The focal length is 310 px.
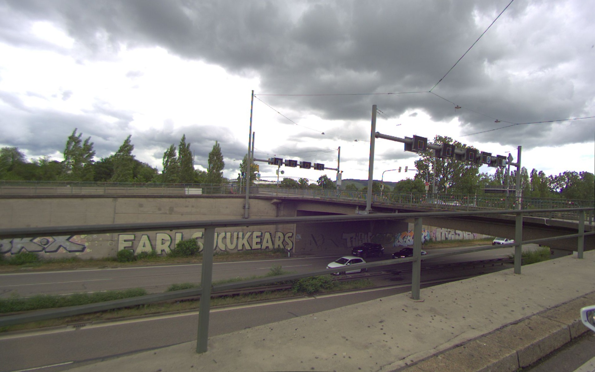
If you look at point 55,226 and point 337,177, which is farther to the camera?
point 337,177

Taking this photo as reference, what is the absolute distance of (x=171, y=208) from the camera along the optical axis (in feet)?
103

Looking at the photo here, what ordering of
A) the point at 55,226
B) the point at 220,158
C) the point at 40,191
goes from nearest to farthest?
the point at 55,226, the point at 40,191, the point at 220,158

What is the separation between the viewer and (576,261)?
18.7 feet

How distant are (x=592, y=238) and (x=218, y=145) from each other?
4046 cm

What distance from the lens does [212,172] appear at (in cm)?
4392

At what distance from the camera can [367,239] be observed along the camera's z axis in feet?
148

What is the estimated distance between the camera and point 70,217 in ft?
89.2

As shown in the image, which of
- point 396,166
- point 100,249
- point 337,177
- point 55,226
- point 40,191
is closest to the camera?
point 55,226

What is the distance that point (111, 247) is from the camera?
28.8 m

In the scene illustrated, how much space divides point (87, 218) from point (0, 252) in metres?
6.25

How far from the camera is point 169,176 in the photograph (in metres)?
40.8

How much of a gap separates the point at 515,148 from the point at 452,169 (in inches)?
1682

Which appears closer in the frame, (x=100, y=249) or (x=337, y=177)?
(x=100, y=249)

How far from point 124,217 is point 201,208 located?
7.21 m

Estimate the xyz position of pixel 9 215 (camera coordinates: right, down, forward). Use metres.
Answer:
(-23.94, 2.18, 25.14)

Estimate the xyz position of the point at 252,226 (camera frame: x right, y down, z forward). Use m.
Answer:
(-5.53, 4.34, 35.84)

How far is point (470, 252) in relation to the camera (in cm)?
4348

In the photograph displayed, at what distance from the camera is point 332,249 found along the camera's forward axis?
40.7 meters

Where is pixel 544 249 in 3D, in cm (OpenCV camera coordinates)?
(2891, 696, 3603)

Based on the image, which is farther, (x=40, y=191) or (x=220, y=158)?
(x=220, y=158)

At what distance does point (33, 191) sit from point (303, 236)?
27.1 meters

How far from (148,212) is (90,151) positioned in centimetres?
1951
